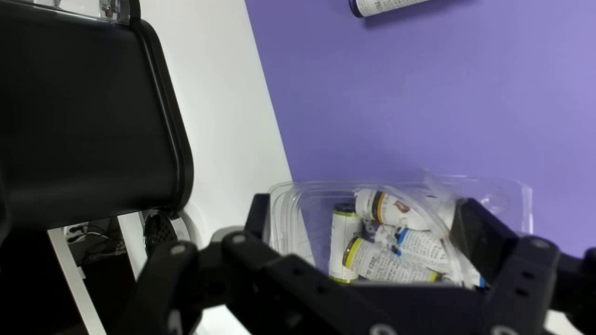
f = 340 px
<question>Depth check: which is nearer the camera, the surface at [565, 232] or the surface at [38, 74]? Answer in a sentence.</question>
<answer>The surface at [565, 232] sits closer.</answer>
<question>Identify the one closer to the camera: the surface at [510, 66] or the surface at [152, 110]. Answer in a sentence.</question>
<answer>The surface at [510, 66] is nearer the lens.</answer>
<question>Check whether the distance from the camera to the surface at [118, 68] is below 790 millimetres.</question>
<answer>yes</answer>
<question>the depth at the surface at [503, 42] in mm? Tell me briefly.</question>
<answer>217 millimetres, roughly.</answer>
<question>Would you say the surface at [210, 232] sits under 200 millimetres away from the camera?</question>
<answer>no</answer>
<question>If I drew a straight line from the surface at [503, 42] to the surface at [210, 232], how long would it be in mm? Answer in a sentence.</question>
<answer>It's about 370 millimetres.</answer>
